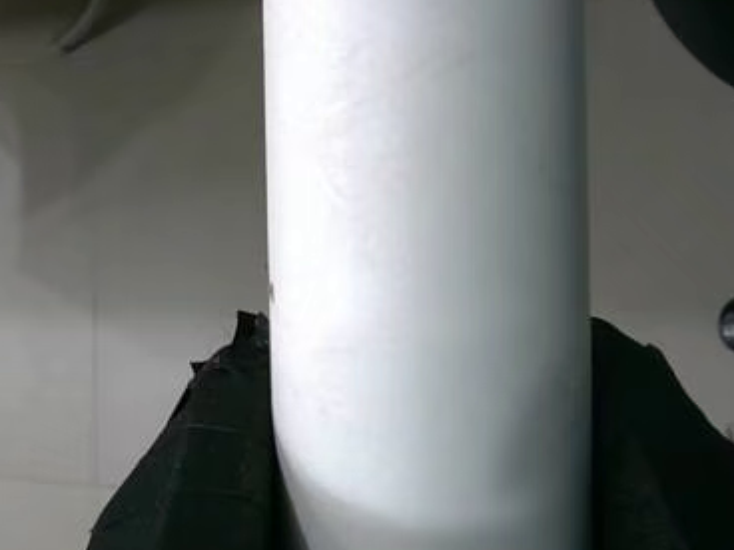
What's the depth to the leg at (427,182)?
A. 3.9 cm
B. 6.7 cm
B
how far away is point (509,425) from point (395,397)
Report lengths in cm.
1.0 cm.
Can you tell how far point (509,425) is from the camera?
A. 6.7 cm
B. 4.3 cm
A
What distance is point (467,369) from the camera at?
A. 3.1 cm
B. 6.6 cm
B
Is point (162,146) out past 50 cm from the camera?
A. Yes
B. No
A
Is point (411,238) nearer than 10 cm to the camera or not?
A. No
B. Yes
B
